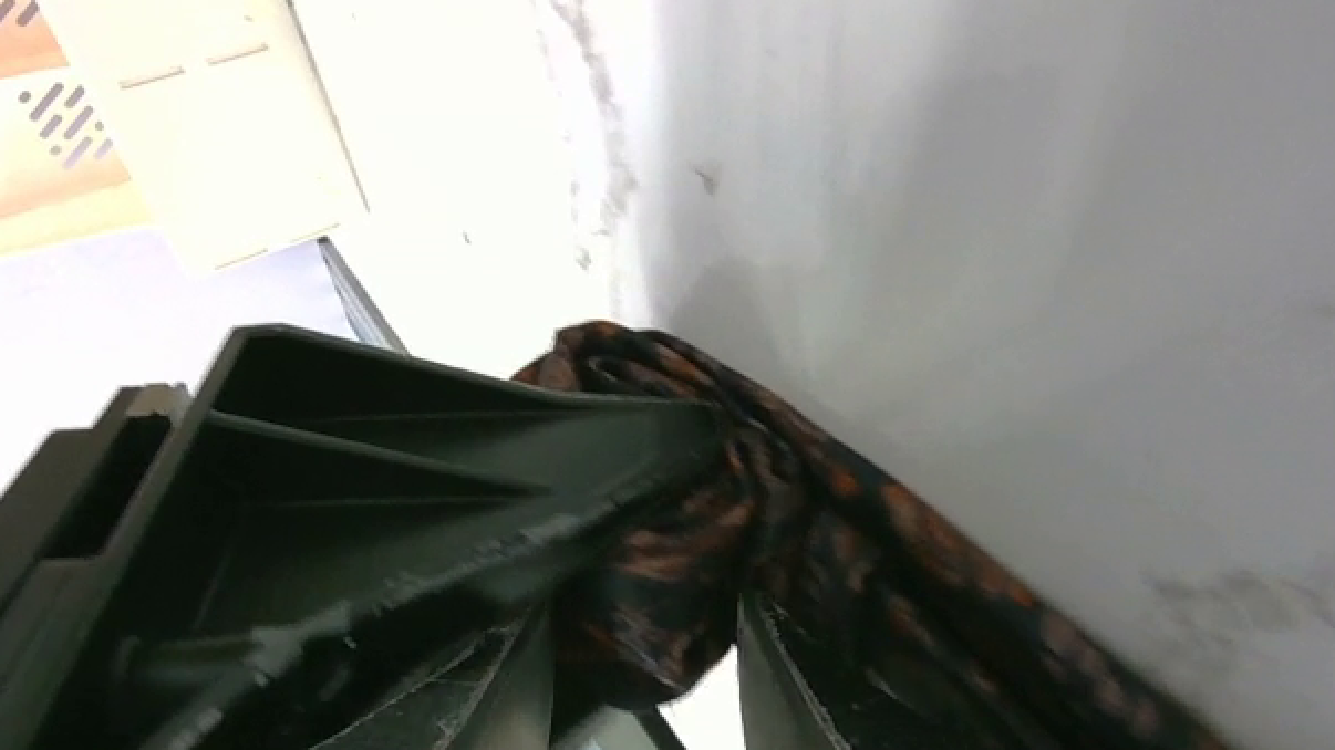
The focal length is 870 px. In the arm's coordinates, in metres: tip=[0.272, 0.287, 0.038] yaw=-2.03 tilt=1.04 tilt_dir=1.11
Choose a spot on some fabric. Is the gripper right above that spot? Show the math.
Fabric: pixel (800, 521)
Spot straight below the gripper: (644, 609)
Gap right in the picture ≈ 0.010 m
Gap up in the picture ≈ 0.020 m
Picture right, in the arm's axes = (cos(yaw), sin(yaw)) = (cos(-2.03), sin(-2.03)) = (-0.443, -0.896)
Picture up, in the arm's axes = (-sin(yaw), cos(yaw)) = (0.896, -0.443)
Move = gap right · picture right + gap up · picture up = 0.010 · (-0.443, -0.896) + 0.020 · (0.896, -0.443) = (0.013, -0.018) m
Target = tip + move = (0.272, 0.287) + (0.013, -0.018) = (0.285, 0.269) m
Length of the move = √(0.013² + (-0.018)²) = 0.022 m
Lined up (within 0.02 m)? 0.022 ≥ 0.02, so no
